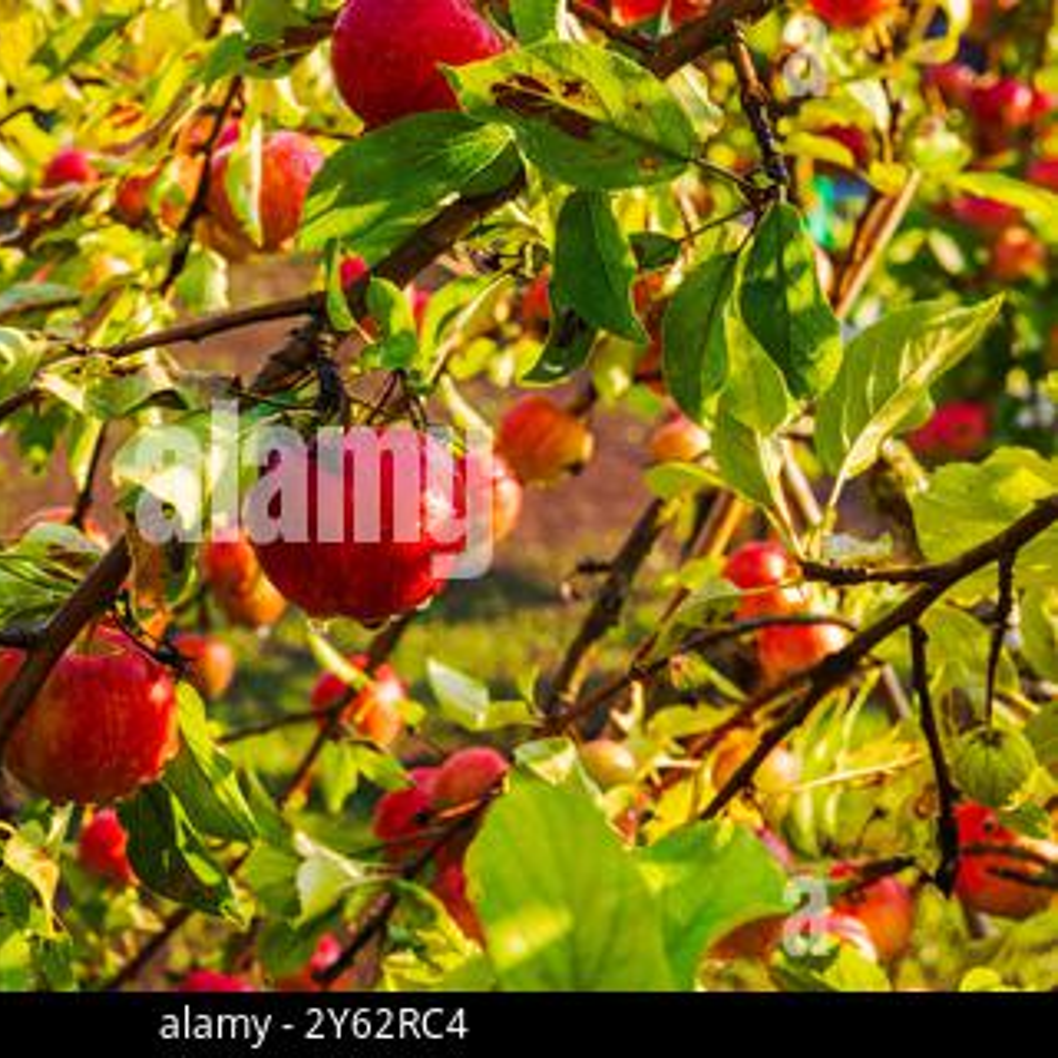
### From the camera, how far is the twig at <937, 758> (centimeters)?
Approx. 117.8 centimeters.

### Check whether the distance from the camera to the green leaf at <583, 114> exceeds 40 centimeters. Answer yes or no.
Yes.

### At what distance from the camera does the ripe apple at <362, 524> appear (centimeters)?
Approx. 104.0 centimeters.

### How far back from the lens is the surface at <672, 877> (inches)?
Approx. 31.8 inches.

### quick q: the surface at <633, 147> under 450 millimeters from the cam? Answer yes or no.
No.

